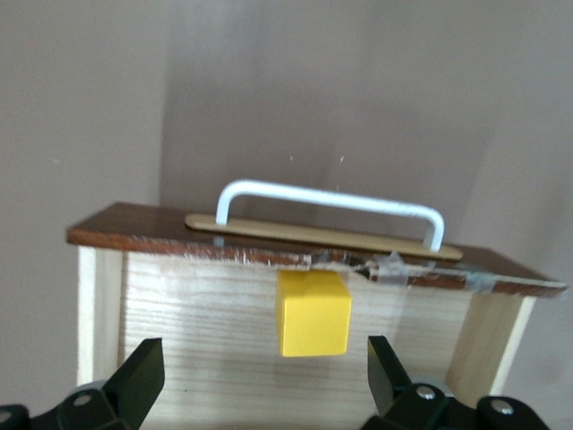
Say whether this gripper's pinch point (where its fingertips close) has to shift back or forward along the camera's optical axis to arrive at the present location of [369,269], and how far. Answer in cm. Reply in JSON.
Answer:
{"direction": "forward", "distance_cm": 5.3}

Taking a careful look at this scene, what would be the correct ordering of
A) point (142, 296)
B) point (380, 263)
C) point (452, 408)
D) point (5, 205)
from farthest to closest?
point (5, 205), point (142, 296), point (380, 263), point (452, 408)

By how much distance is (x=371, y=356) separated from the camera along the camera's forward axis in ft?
0.467

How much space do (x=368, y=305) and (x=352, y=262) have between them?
3.39 inches

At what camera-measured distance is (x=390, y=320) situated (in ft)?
0.982

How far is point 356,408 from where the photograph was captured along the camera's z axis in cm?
32.7

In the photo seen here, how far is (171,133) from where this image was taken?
348 millimetres

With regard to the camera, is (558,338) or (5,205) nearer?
(5,205)

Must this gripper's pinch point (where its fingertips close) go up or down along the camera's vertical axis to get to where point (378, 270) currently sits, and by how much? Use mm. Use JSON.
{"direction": "up", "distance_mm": 26}

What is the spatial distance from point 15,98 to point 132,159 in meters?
0.114

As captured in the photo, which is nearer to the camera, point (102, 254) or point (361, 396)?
point (102, 254)

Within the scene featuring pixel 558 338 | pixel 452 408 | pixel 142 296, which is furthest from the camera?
pixel 558 338

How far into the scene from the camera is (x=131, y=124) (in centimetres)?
34.0

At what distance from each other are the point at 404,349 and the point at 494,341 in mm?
73

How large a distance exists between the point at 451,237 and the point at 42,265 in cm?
47.3

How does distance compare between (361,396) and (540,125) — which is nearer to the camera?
(361,396)

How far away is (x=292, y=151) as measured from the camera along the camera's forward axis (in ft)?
1.205

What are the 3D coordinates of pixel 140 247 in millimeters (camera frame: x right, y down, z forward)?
(-83, 17, 192)

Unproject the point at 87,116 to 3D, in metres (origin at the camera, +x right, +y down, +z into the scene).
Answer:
(-0.196, -0.097, 0.333)

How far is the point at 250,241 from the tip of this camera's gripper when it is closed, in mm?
68

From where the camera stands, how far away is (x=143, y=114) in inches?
13.33

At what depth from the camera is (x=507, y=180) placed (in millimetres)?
406

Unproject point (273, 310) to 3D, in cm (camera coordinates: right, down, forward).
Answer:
(-1.3, 7.8, 28.7)

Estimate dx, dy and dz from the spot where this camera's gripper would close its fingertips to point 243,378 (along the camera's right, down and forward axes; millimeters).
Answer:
(-29, 84, 141)

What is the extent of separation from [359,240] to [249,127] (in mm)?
178

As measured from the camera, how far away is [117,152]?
34.8 cm

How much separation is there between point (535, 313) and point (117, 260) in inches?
20.84
